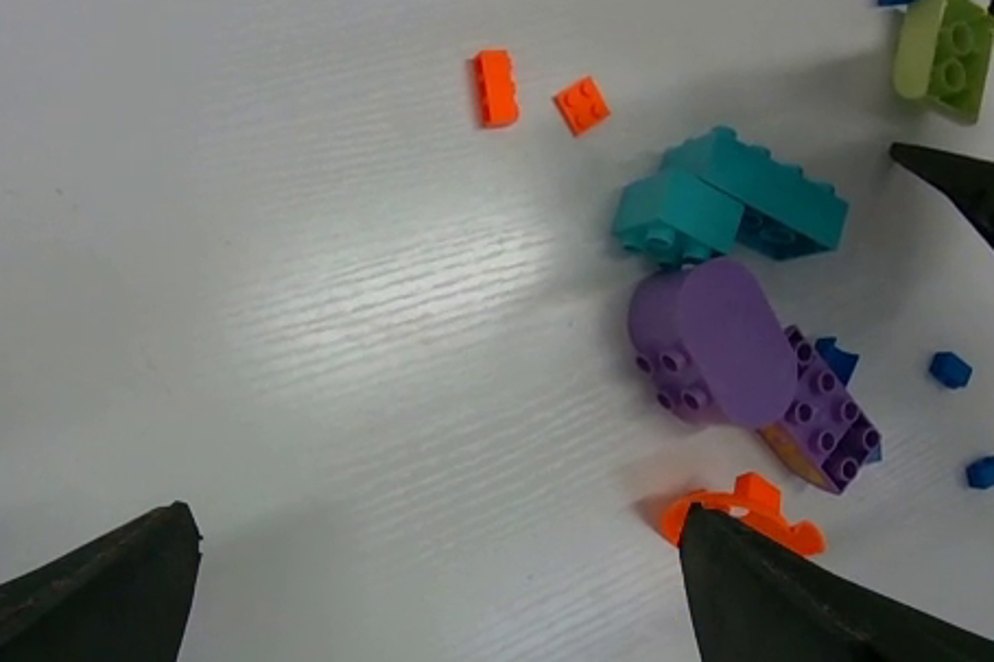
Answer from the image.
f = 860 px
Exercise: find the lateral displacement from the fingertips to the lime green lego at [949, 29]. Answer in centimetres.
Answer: right by 20.2 centimetres
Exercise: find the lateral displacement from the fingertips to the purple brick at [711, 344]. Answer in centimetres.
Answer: right by 9.0 centimetres
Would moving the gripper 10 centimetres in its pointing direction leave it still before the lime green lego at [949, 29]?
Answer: yes
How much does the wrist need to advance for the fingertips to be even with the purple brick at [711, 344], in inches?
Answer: about 5.0 inches
